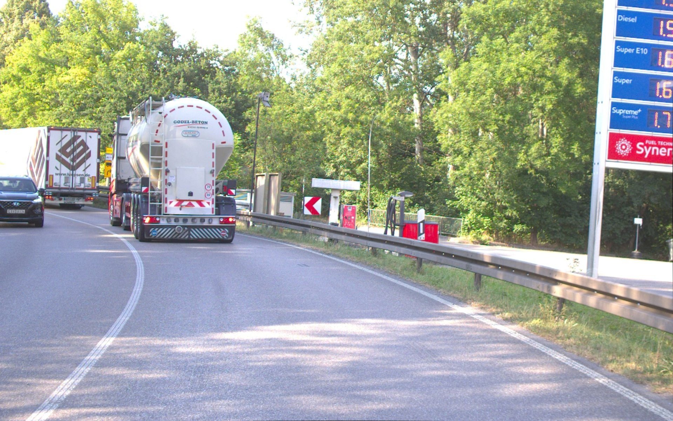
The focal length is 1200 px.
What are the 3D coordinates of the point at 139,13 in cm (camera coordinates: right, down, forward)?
(-1292, -1267, 7973)

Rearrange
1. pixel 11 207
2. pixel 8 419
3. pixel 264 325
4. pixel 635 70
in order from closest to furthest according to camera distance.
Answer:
pixel 8 419, pixel 264 325, pixel 635 70, pixel 11 207

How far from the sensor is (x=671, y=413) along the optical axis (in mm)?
8332

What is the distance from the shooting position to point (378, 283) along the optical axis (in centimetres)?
1935

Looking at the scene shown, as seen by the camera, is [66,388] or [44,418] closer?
[44,418]

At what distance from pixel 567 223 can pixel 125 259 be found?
41.5 m

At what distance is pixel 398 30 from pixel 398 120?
6.47 metres

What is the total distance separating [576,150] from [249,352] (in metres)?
51.1

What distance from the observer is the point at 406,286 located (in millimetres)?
18945

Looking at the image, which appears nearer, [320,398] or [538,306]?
[320,398]

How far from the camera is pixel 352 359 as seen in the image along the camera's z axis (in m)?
10.8

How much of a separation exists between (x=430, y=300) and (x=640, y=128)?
5.42 m

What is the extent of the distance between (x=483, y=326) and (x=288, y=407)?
5.53 metres

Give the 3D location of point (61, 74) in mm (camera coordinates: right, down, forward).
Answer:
(-18018, -8673, 79485)

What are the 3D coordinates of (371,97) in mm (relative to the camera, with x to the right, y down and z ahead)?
(2205, -6409, 71170)

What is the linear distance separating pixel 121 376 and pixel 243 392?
118cm

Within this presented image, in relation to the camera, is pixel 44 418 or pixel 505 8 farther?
pixel 505 8

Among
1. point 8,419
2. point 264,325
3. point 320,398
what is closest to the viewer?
point 8,419

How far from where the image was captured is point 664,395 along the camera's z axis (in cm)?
904

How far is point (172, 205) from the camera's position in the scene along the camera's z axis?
1215 inches

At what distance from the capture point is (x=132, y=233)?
114 ft

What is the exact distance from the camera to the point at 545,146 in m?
58.9

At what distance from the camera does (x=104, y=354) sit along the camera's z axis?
35.8ft
